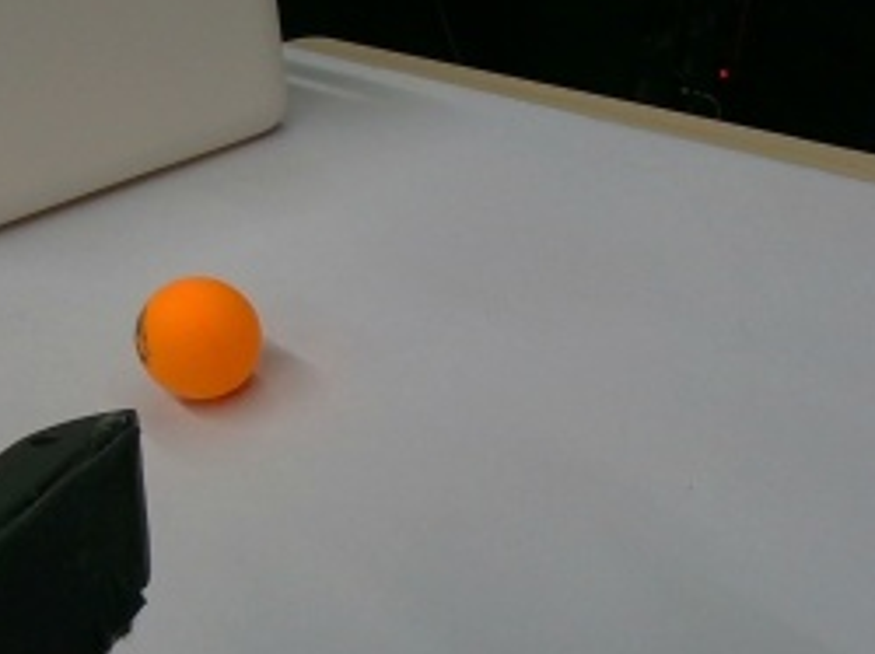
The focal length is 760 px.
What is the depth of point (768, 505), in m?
0.204
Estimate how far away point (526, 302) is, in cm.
29.4
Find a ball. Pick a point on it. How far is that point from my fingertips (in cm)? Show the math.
Where the fingertips would meet: pixel (499, 421), depth: about 11.2 cm
Ball: pixel (197, 337), depth: about 23.5 cm
Ahead = object depth - fingertip depth = 23.5 - 11.2 = 12.3 cm
Right of the fingertips: about -8.3 cm
Down from the fingertips: about -1.9 cm
Total distance = sqrt(ahead^2 + right^2 + down^2) = sqrt(12.3^2 + (-8.3)^2 + (-1.9)^2) = 15.0 cm
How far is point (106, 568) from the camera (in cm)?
6.7
